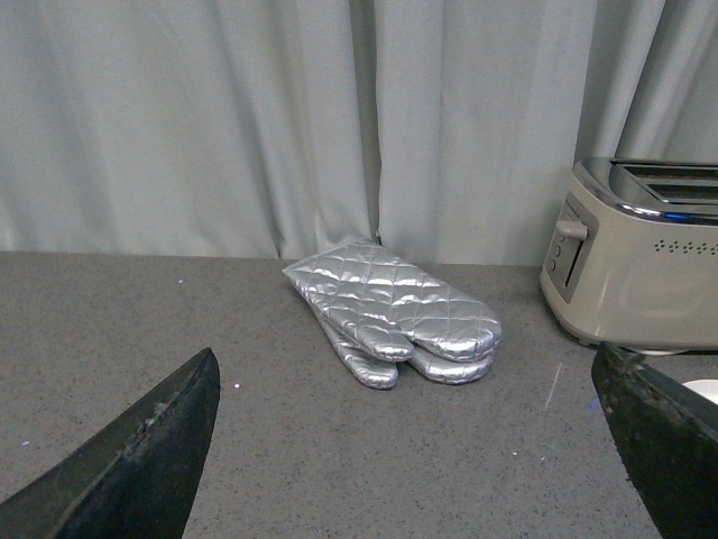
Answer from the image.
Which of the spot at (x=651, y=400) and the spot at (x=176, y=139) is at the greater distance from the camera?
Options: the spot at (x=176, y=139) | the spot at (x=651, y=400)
the spot at (x=176, y=139)
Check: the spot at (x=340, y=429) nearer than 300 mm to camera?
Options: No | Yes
No
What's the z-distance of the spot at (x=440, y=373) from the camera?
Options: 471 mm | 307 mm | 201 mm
471 mm
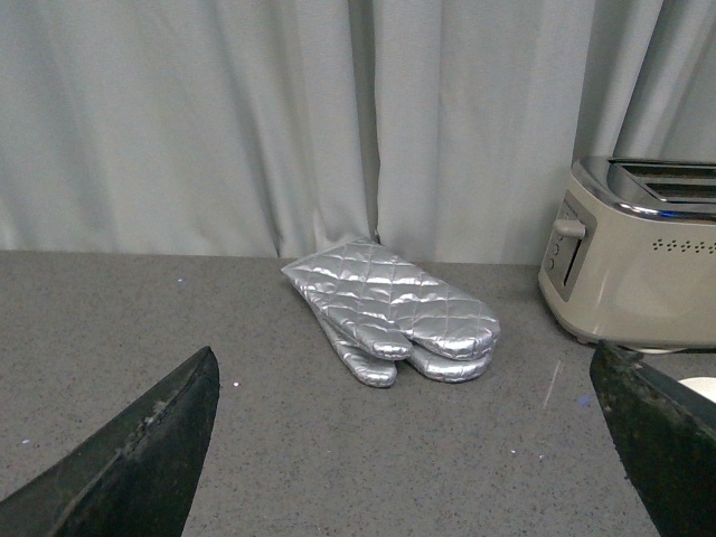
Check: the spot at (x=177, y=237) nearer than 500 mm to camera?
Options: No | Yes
No
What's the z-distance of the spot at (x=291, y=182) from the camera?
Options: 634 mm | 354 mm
634 mm
